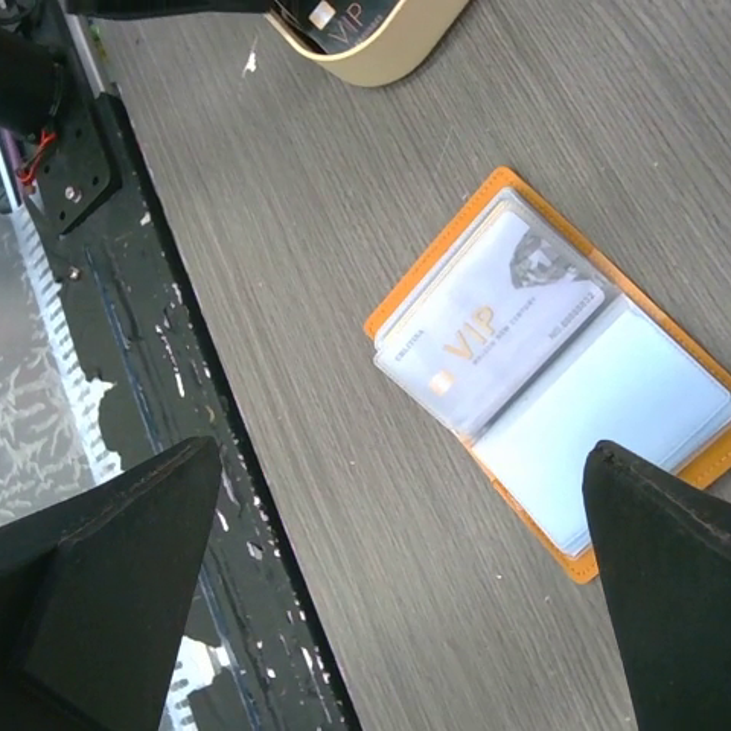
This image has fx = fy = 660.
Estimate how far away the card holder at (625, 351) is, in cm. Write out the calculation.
Real span ~ 9.9 cm
Edges: (468, 447), (643, 294)
Apparent span = sqrt((643 - 468)**2 + (447 - 294)**2) = 232 px
Distance = focal length * real span / apparent span = 660 * 9.9 / 232 = 28.2 cm
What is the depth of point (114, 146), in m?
0.432
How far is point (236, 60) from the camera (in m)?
0.385
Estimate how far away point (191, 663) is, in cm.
39.0
